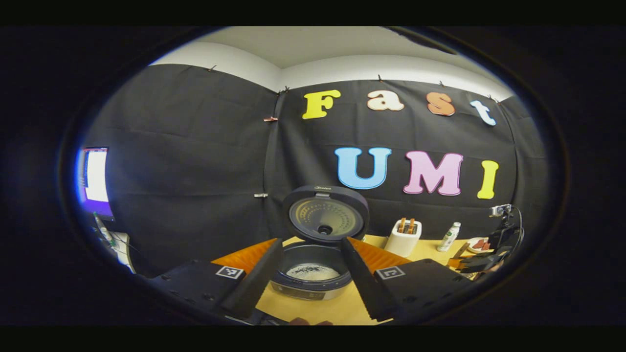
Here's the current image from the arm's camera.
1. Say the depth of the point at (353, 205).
36cm
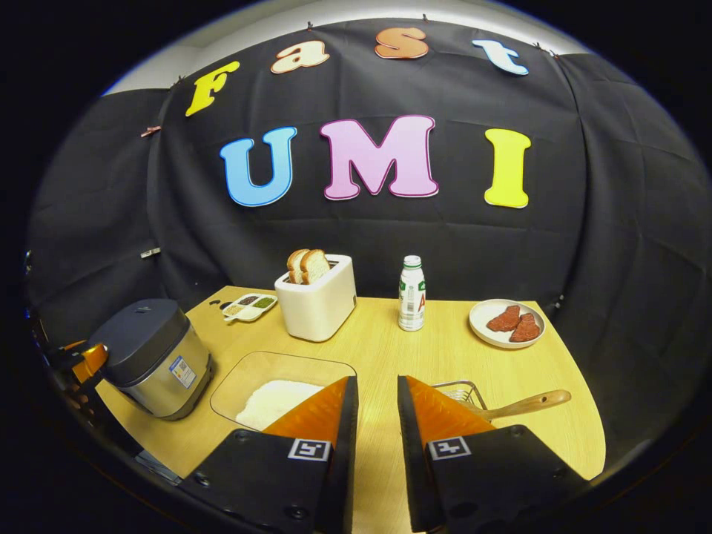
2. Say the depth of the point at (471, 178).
64cm
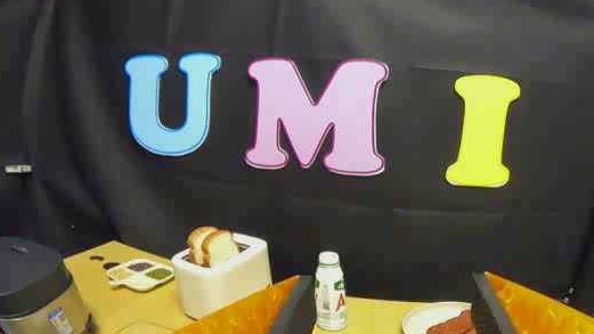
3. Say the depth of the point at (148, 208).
105cm
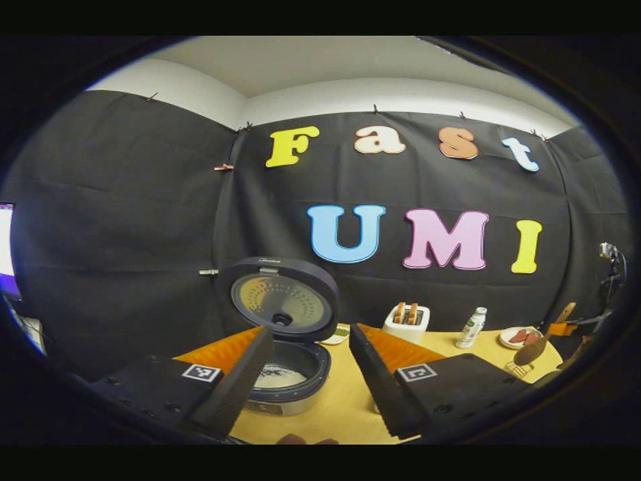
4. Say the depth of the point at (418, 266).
85cm
